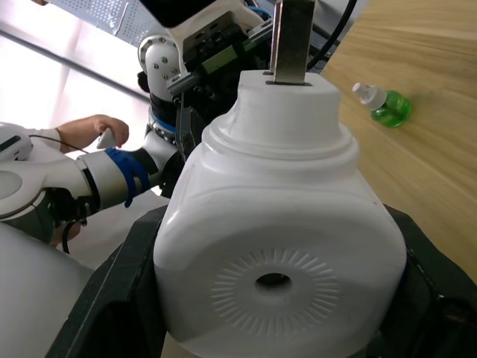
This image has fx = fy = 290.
Could you tell me the width of the green bottle? Give it in metres.

~0.037 metres.

